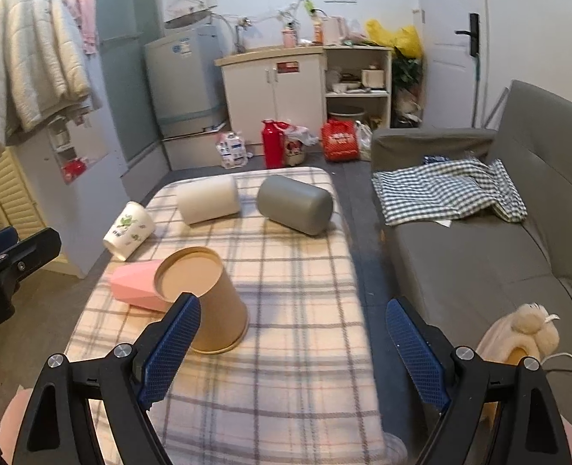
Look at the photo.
Is pixel x=206, y=45 less than 0.9 metres from the camera? -> No.
Can you see the grey sofa? -> Yes.
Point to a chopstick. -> I can't find the chopstick in this picture.
